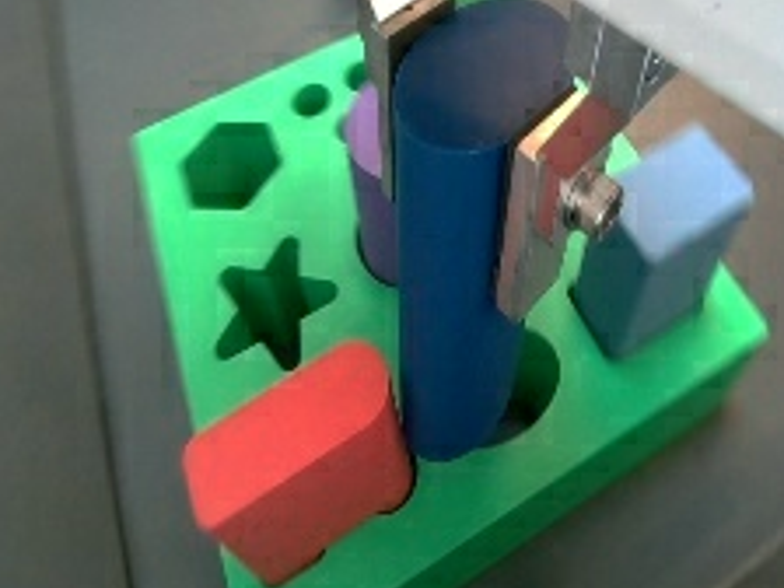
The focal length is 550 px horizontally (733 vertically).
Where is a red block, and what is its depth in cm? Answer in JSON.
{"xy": [320, 453], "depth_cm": 16.1}
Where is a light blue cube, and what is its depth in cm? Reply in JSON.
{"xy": [684, 204], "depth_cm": 19.5}
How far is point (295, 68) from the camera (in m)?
0.314
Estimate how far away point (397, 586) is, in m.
0.196
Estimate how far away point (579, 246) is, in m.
0.253
